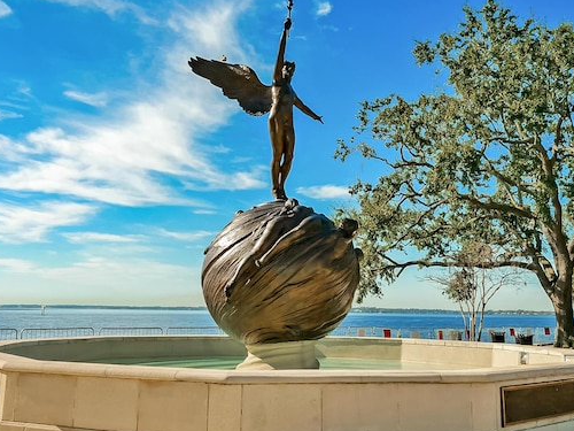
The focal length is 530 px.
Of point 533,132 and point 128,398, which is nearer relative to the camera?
point 128,398

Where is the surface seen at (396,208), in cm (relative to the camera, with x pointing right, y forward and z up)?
(566, 2710, 35)

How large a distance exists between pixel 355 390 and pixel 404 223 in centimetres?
2246

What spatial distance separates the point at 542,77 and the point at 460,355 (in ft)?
55.8

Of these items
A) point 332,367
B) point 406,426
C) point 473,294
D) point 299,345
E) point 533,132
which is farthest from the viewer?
point 473,294

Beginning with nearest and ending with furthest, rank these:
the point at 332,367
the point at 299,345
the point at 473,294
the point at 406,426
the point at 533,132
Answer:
the point at 406,426
the point at 299,345
the point at 332,367
the point at 533,132
the point at 473,294

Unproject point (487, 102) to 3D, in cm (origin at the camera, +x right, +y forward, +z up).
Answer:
(949, 2481, 532)

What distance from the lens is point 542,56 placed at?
77.4ft

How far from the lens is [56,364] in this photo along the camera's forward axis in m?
6.02

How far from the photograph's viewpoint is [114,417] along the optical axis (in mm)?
5715

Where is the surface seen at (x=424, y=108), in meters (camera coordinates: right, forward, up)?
(7.09, 27.11, 5.51)

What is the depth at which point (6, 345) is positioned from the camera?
8.87 m

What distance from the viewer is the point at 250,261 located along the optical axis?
25.7 feet

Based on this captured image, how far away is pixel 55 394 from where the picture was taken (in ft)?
19.5

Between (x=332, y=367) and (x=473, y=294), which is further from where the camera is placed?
(x=473, y=294)

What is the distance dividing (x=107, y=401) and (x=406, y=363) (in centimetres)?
827

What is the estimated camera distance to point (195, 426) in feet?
17.9

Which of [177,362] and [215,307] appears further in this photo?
[177,362]

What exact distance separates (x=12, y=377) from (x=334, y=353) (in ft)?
28.1

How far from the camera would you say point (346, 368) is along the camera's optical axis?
36.1 feet

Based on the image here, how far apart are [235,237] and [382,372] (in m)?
3.53

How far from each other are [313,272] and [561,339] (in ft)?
68.3

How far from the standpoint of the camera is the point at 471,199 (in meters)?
25.2
